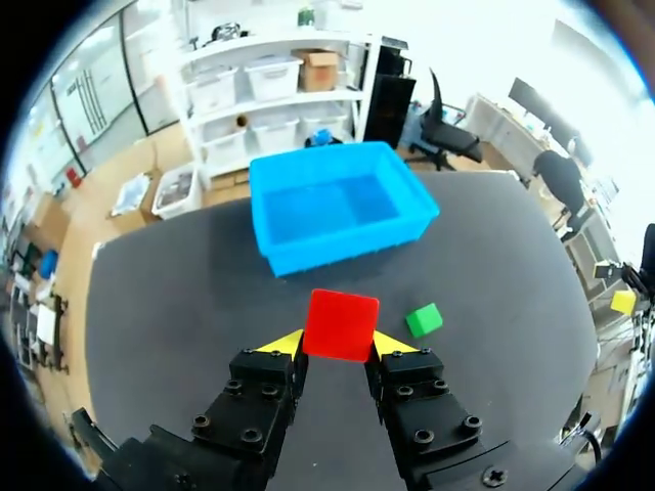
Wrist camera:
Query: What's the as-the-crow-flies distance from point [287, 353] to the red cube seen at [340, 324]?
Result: roughly 28 mm
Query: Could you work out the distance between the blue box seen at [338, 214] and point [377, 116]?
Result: roughly 1452 mm
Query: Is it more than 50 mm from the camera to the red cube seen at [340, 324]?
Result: yes
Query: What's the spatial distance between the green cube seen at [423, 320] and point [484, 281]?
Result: roughly 161 mm
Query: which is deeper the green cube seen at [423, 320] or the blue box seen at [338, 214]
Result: the blue box
